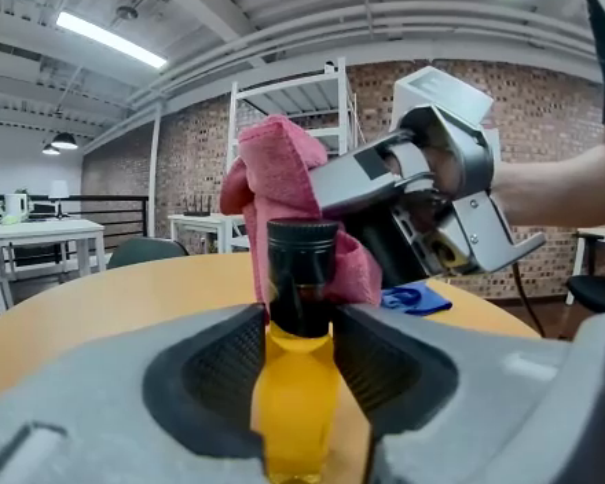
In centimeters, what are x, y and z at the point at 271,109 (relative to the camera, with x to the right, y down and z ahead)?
(-31.1, -130.2, 177.2)

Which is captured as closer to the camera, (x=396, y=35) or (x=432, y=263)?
(x=432, y=263)

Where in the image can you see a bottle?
[300,409]

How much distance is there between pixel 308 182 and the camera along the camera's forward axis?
0.111 meters

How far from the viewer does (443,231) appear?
0.111 metres

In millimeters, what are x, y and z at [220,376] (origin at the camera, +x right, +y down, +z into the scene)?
(-35, 60, 84)

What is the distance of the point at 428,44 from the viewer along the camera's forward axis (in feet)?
4.197

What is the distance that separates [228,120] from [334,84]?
1.560 metres

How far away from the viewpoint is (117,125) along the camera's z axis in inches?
117.67

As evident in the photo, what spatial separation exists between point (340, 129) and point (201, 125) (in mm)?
2200

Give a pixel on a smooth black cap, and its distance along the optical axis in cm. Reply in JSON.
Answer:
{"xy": [304, 264], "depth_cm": 9.2}

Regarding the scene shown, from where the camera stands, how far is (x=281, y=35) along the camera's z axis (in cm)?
157.4

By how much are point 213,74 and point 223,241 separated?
234.3cm

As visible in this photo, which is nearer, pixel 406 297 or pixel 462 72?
pixel 406 297

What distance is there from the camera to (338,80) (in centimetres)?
114.3

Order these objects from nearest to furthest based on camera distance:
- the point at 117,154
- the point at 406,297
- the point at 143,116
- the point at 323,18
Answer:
the point at 406,297, the point at 323,18, the point at 143,116, the point at 117,154

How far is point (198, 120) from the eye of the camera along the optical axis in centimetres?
239.9

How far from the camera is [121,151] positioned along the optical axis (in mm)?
3264

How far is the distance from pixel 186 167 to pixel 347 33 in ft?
8.536
